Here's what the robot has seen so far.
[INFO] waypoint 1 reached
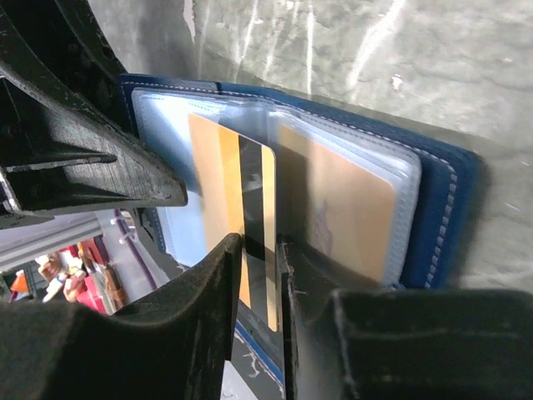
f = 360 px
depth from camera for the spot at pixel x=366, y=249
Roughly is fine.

About 11 centimetres

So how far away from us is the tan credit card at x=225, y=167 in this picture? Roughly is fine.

About 14 centimetres

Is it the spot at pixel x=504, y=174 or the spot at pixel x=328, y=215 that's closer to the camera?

The spot at pixel x=504, y=174

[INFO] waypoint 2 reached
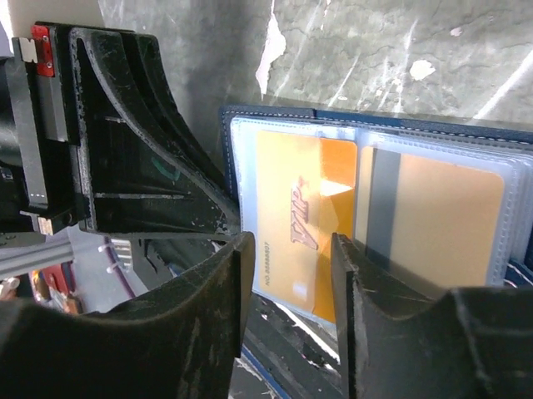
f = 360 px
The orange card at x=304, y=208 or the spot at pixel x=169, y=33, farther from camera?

The spot at pixel x=169, y=33

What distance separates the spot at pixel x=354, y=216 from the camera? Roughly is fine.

About 14 centimetres

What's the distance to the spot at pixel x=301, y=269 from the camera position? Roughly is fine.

About 17 centimetres

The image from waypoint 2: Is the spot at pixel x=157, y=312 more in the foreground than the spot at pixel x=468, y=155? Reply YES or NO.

YES

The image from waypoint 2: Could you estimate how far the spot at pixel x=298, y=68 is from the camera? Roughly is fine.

About 16 centimetres

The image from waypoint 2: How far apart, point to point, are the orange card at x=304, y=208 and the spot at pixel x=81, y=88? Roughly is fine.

About 11 centimetres

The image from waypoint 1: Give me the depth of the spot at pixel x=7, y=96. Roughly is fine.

About 16 centimetres

